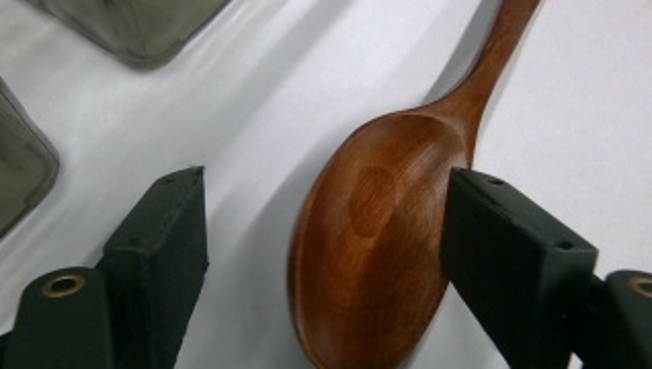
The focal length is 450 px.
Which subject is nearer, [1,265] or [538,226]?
[538,226]

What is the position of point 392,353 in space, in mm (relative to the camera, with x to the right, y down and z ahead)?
(13, 33, 88)

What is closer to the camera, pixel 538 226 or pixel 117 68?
pixel 538 226

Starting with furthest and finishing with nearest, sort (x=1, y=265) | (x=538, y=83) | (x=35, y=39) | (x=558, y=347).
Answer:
1. (x=538, y=83)
2. (x=35, y=39)
3. (x=1, y=265)
4. (x=558, y=347)

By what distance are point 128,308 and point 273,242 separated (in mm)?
50

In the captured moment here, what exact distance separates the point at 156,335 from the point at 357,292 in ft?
0.121

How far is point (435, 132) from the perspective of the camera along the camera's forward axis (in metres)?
0.101

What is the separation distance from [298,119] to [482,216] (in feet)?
0.207

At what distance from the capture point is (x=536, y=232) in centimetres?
7.0

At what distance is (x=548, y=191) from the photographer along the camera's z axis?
0.423 feet

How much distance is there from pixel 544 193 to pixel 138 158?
0.366 ft

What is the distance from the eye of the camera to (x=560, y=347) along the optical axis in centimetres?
7.0

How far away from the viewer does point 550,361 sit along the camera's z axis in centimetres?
7.1

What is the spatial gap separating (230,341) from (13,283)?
53 mm

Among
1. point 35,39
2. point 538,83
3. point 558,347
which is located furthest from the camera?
point 538,83

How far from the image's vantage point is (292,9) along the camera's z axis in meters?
0.144

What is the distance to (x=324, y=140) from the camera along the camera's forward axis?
126mm

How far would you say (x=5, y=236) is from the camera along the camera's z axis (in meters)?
0.101

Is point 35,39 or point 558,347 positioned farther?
point 35,39

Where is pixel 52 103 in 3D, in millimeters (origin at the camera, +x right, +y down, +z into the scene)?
(-77, -23, 118)

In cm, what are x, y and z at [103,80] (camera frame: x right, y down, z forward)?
(-6.4, -3.0, 12.3)

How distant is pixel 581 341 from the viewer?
6.8cm

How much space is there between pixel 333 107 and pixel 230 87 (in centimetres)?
3.1
